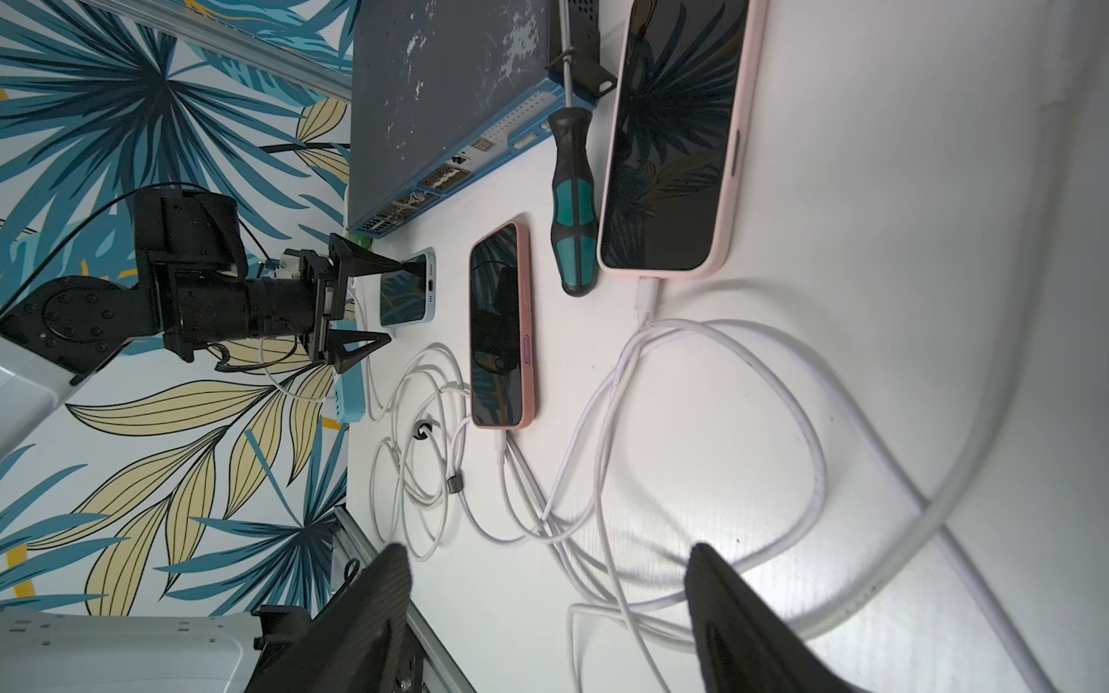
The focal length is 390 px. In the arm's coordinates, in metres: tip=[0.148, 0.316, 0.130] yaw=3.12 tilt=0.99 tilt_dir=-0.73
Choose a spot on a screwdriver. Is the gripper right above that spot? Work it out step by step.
Screwdriver: pixel (572, 186)
Going straight down, the gripper lands at: (751, 485)
Gap right in the image ~ -0.079 m
Gap up in the image ~ 0.148 m
Image right, in the arm's axes = (cos(yaw), sin(yaw)) = (cos(3.12), sin(3.12)) = (-1.000, 0.022)
Image up, in the arm's axes = (-sin(yaw), cos(yaw)) = (-0.022, -1.000)
Move = gap right * image right + gap up * image up = -0.079 * (-1.000, 0.022) + 0.148 * (-0.022, -1.000) = (0.076, -0.150) m
Goal = tip + move = (0.148, 0.316) + (0.076, -0.150) = (0.224, 0.166) m
Length of the move = sqrt(0.076**2 + (-0.150)**2) = 0.168 m
Lined up (within 0.02 m)? 0.168 >= 0.02, so no
